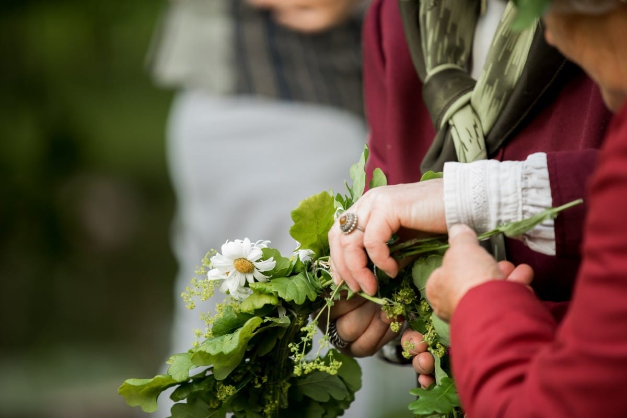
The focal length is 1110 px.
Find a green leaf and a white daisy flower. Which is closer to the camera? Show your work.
Green leaf: pixel (531, 220), depth ≈ 94.4 cm
White daisy flower: pixel (240, 267), depth ≈ 109.4 cm
Compare the depths: 94.4 < 109.4
Answer: green leaf
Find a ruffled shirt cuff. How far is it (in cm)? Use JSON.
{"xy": [500, 196], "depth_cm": 97.2}
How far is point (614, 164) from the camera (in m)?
0.790
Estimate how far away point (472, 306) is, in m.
0.881
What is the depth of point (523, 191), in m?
0.967
